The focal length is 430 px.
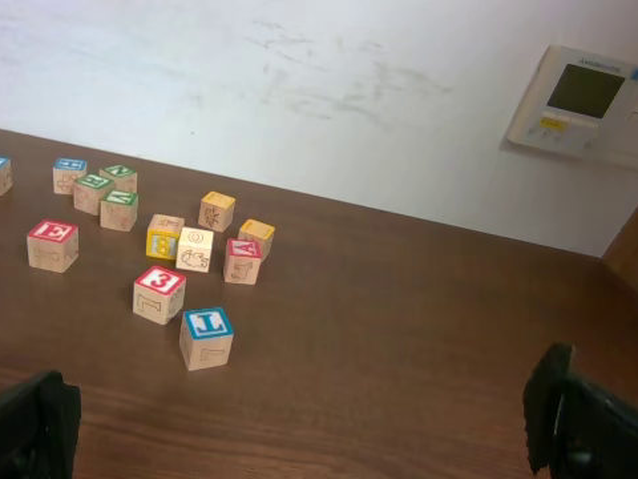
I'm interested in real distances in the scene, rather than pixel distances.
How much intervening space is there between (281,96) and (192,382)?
393mm

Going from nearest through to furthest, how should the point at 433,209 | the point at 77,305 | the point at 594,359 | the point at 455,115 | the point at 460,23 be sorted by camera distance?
the point at 77,305 < the point at 594,359 < the point at 460,23 < the point at 455,115 < the point at 433,209

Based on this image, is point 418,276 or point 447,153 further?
point 447,153

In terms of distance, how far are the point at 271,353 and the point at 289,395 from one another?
0.041m

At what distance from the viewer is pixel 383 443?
0.979 feet

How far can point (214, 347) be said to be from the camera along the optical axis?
30.0cm

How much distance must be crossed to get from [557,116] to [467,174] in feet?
0.431

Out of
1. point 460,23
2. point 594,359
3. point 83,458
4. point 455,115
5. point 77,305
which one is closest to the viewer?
point 83,458

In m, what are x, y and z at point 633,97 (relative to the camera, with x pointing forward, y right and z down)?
(0.594, 0.407, -0.184)

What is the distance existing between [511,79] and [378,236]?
264mm

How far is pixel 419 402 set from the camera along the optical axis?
0.342 meters

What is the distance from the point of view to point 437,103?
0.582 metres

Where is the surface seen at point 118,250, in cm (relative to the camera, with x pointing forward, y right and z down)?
(39.6, -19.1, 1.1)

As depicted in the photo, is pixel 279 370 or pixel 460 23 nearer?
pixel 279 370

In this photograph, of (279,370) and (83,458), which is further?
(279,370)

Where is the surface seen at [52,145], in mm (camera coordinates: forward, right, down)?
(547, -358, -126)

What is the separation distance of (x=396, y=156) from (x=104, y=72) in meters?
0.403

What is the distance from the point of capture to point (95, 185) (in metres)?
0.429

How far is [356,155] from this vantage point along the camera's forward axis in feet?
1.995

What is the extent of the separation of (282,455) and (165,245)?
0.217m

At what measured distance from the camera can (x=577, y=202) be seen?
26.66 inches

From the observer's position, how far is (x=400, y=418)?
32.2cm

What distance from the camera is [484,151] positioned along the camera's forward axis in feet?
2.042
